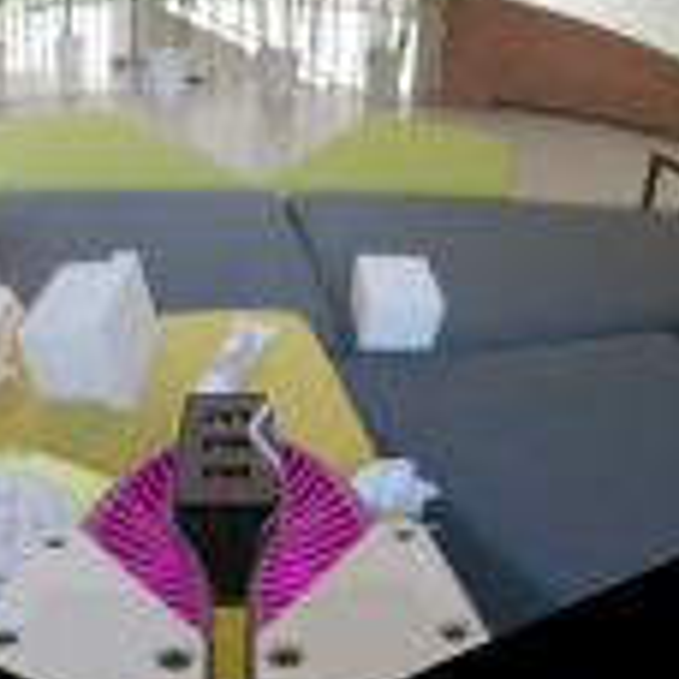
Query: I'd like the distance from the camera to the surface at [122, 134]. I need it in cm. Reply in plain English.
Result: It's 110.7 cm away.
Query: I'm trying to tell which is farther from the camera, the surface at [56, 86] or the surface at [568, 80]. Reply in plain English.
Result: Looks like the surface at [568, 80].
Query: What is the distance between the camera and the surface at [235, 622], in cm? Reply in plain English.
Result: Roughly 25.3 cm.
